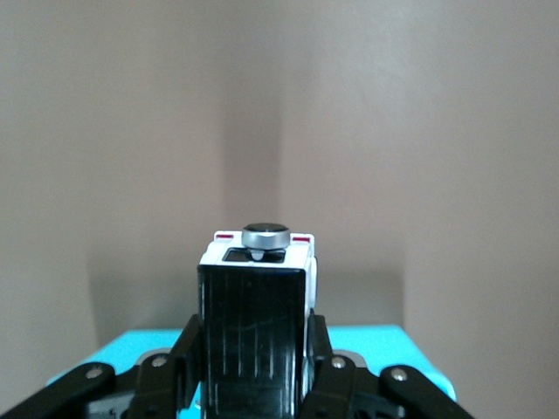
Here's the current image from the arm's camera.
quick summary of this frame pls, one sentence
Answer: A white and black object with a round silver and black piece on top sits between two black jointed arms, with a bright cyan surface and a beige background behind.
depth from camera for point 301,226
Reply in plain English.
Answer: 32.4cm.
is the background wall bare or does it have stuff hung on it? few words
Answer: Bare, just shadows
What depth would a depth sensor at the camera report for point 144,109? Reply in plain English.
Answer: That's 31.2cm.
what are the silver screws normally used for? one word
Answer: Fastening
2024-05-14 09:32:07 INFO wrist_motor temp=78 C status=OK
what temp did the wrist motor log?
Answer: The wrist motor logged 78 C.
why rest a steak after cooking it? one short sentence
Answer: Resting lets the meat hold on to more of its juices when it's cut.
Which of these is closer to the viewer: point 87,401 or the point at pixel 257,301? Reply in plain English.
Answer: It looks like point 87,401 is nearer.
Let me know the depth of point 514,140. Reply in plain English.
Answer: 30.7cm or so.
